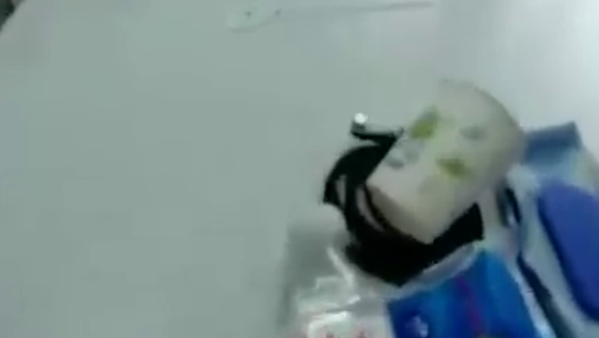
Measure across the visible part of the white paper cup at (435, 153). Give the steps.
Real size ≈ 5.5 cm
Opposite edges: (409, 127), (478, 196)
Size in the image = √((478 − 409)² + (196 − 127)²) = 98 px
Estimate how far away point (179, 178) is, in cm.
24.0
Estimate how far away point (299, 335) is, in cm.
13.8
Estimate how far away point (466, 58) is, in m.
0.36
